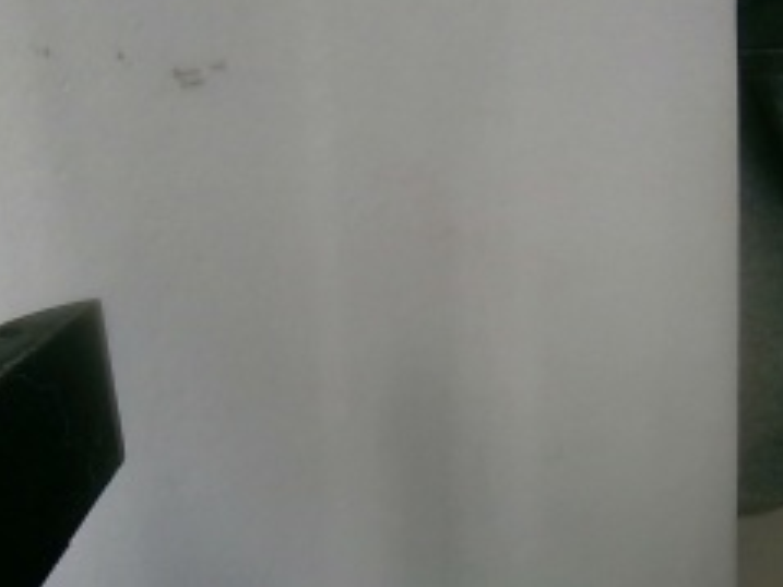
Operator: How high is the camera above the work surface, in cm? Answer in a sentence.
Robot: The camera is 22.1 cm above the work surface.
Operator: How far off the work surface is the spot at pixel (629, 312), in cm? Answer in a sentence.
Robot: Relative to the work surface, the height of the spot at pixel (629, 312) is 0.0 cm.
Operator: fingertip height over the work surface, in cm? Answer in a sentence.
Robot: To bring its tips level with the work surface, the hand must descend 11.2 cm.
